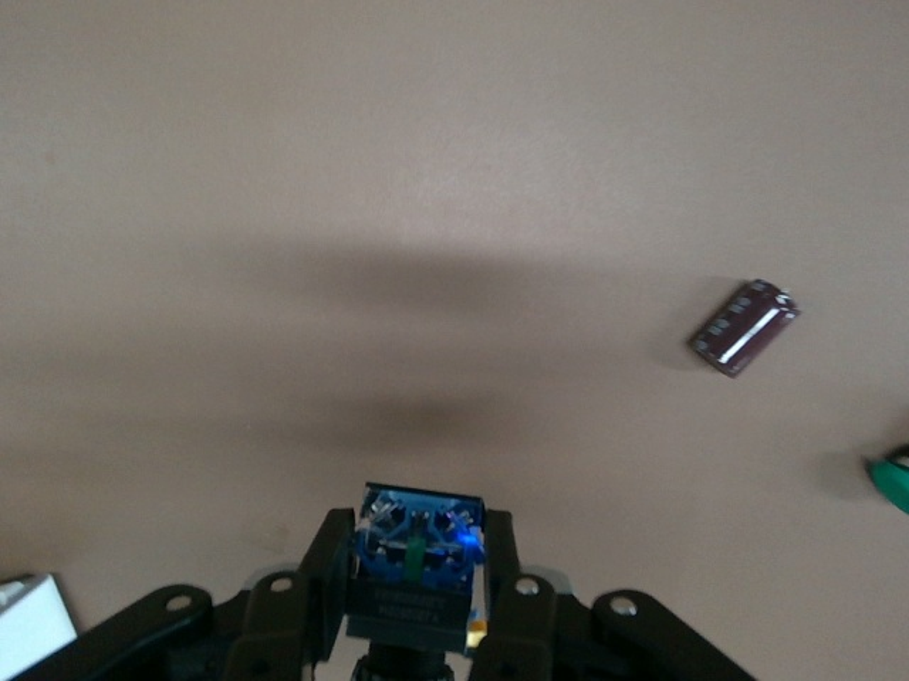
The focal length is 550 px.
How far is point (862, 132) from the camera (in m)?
0.299
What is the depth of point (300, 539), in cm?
35.7
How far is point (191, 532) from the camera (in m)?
0.358
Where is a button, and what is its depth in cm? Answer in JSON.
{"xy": [415, 528], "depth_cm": 15.0}
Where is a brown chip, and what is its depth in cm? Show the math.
Position in the image: (744, 327)
Edges: (707, 362), (780, 290)
Apparent span = √((780 - 707)² + (362 - 290)²) = 103 px
Physical span ≈ 5.3 cm
Distance = focal length × physical span / apparent span = 550 × 5.3 / 103 = 28.3 cm
